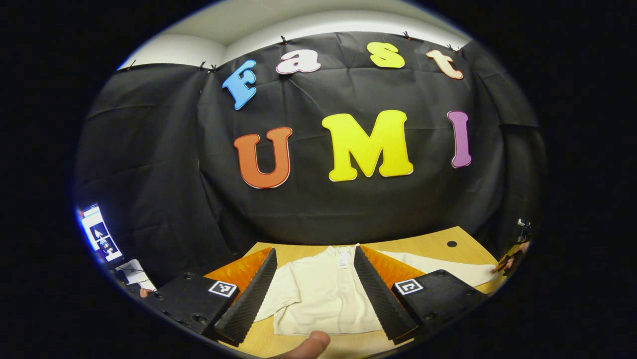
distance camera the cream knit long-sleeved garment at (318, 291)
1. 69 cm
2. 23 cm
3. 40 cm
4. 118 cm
3.
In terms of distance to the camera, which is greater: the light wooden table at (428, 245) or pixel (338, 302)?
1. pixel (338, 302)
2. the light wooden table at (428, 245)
2.
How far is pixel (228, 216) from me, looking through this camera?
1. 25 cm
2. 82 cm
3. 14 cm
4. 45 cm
2.
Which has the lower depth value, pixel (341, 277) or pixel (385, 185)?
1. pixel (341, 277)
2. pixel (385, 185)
1.
